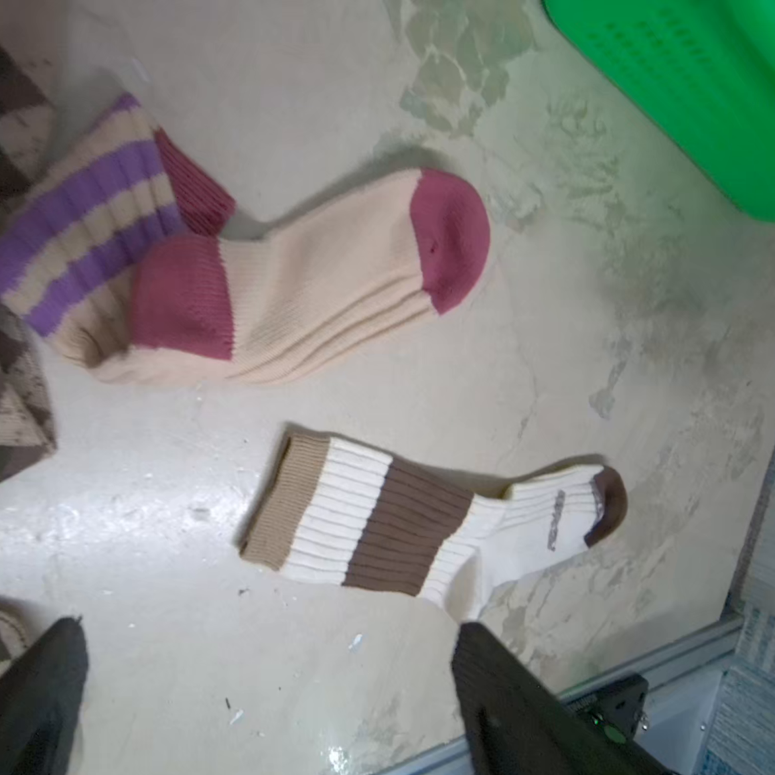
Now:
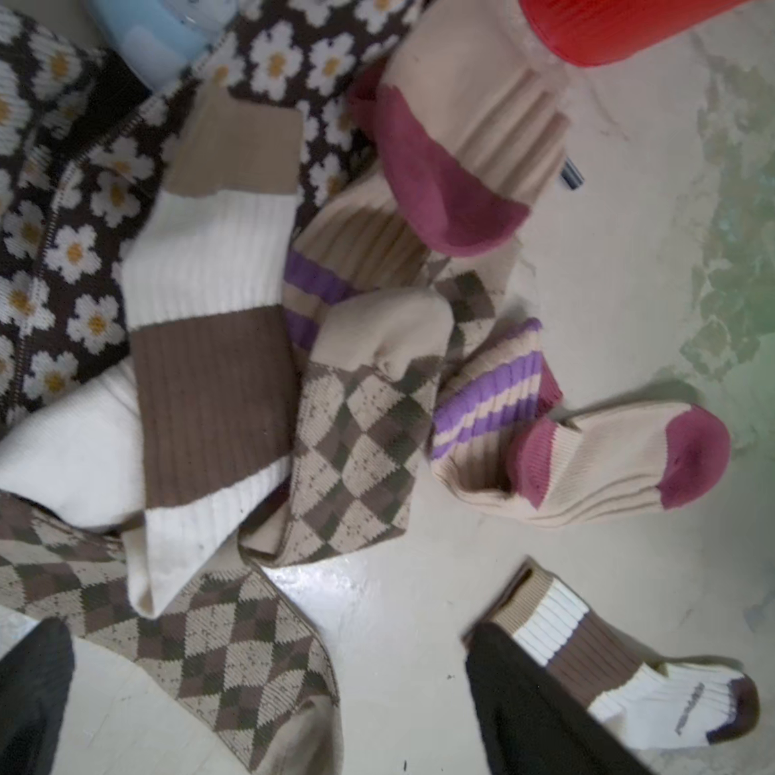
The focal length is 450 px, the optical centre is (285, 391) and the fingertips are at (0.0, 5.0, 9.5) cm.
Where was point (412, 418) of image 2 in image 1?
out of view
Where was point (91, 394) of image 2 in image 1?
out of view
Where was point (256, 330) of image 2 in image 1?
out of view
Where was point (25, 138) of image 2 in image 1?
out of view
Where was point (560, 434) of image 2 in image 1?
[231, 252]
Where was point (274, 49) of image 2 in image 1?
out of view
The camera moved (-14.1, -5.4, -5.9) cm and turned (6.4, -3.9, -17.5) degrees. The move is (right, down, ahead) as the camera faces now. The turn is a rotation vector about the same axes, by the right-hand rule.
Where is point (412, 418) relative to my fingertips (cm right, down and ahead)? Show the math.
Same point in image 1: out of view, so can't triangulate
Depth by eye ≈ 20.2 cm
Right of the camera = (x - centre x) · depth / focal length = (412 - 285) · 20.2 / 450 = 5.7 cm
Down from the camera = (y - centre y) · depth / focal length = (418 - 391) · 20.2 / 450 = 1.2 cm
From the fingertips = (right, down, depth) - fingertips = (5.7, 1.2, 20.2) - (0.0, 5.0, 9.5) = (5.7, -3.8, 10.7) cm
Between the fingers? no
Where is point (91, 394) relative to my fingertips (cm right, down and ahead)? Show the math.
Same point in image 1: out of view, so can't triangulate
Depth by eye ≈ 16.6 cm
Right of the camera = (x - centre x) · depth / focal length = (91 - 285) · 16.6 / 450 = -7.2 cm
Down from the camera = (y - centre y) · depth / focal length = (394 - 391) · 16.6 / 450 = 0.1 cm
From the fingertips = (right, down, depth) - fingertips = (-7.2, 0.1, 16.6) - (0.0, 5.0, 9.5) = (-7.2, -4.9, 7.1) cm
Between the fingers? no
